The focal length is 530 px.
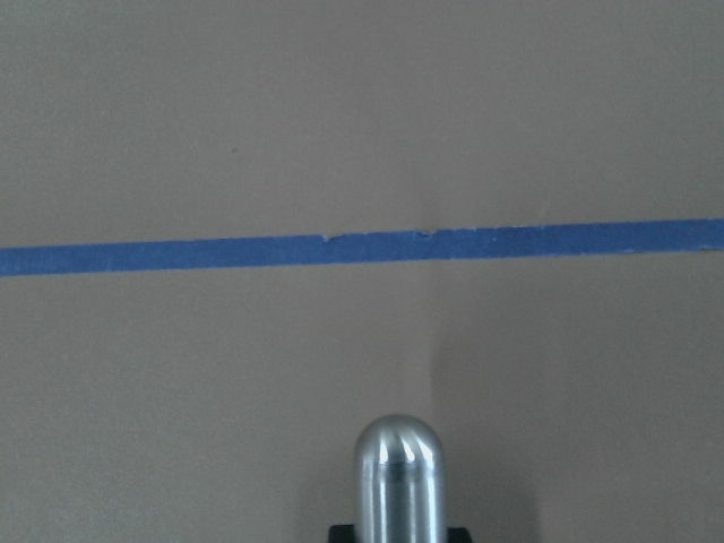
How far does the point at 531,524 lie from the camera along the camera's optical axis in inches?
6.71

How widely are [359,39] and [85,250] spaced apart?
0.381 ft

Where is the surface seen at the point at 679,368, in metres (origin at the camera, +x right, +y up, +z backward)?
(0.099, -0.029, -0.164)

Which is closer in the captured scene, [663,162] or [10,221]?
[663,162]

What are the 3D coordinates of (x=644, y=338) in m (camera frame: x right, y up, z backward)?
(0.088, -0.020, -0.164)

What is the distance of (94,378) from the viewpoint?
182 mm

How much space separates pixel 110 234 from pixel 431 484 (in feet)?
0.43

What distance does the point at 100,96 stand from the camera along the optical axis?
177 millimetres

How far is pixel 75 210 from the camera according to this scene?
0.590 feet

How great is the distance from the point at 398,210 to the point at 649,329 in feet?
0.28

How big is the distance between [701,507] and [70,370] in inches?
8.40

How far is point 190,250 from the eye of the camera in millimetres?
177

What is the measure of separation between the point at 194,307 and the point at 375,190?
72mm

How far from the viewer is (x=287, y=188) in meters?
0.17

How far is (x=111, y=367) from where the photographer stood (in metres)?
0.18

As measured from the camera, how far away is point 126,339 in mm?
181

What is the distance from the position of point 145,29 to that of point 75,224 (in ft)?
0.23

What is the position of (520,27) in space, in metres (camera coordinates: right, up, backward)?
(0.049, 0.077, -0.164)

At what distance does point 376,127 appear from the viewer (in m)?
0.17
